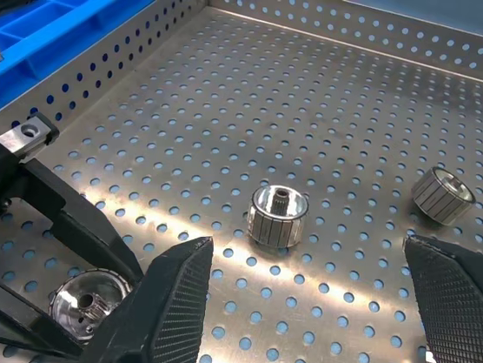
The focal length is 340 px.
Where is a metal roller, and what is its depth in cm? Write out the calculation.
Pixel: (442, 196)
Opposite edges: (422, 176), (461, 215)
Apparent size = √((461 − 422)² + (215 − 176)²) = 55 px
True size ≈ 3.7 cm
Distance = focal length × true size ÷ apparent size = 340 × 3.7 ÷ 55 = 22.9 cm
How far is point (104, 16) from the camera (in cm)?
27.3
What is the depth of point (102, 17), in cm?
27.2
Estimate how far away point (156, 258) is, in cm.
8.2
